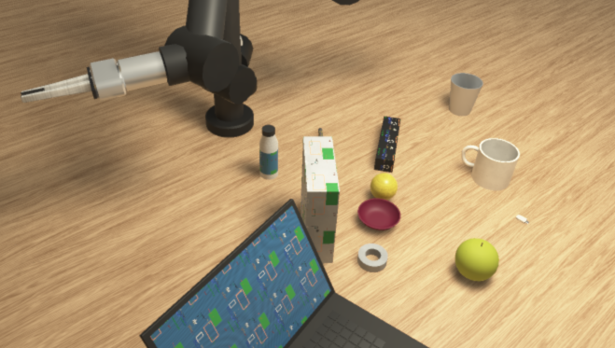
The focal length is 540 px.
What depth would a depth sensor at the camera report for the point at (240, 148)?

1.37 m

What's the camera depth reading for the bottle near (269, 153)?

1.23 m

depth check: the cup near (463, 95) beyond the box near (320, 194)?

Yep

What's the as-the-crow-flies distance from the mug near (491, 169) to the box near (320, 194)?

0.49 m

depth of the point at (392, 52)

1.79 m

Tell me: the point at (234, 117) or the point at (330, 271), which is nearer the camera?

The point at (330, 271)

